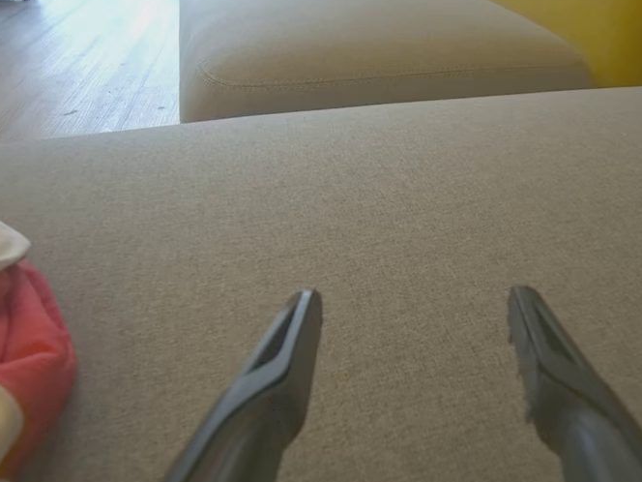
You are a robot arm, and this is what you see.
### The spot at (274,13) closer than the spot at (150,399)? (Y/N)
N

### Guess how far the spot at (519,18) is from the lens.
74.5 centimetres

### What's the 3D distance the spot at (607,362) to the spot at (220,1)?
83.4 centimetres

